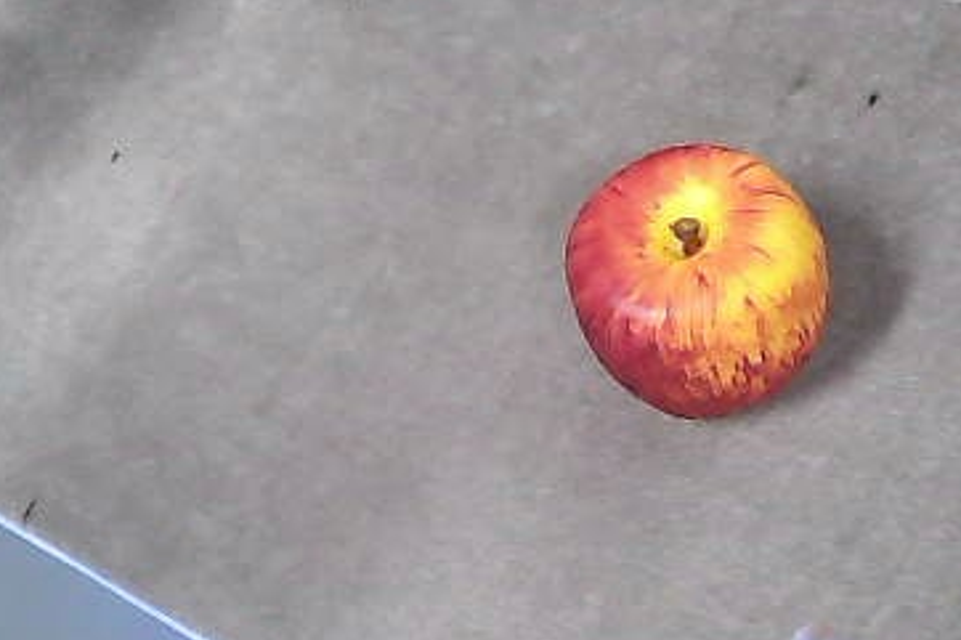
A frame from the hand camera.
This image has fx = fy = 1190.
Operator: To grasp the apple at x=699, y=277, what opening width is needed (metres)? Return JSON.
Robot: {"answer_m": 0.074}
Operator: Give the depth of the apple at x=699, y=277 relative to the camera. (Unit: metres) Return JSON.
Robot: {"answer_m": 0.312}
